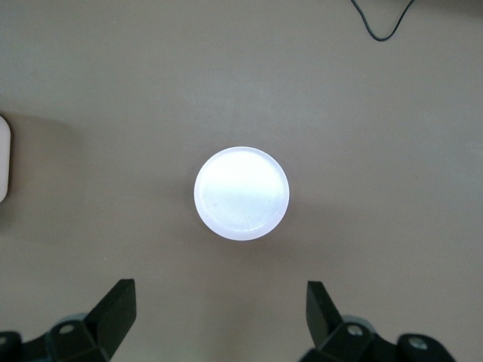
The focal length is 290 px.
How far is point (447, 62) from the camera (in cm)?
54.6
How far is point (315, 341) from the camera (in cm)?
13.0
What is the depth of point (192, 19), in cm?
55.1
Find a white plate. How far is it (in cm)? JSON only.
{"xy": [242, 194], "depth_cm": 58.2}
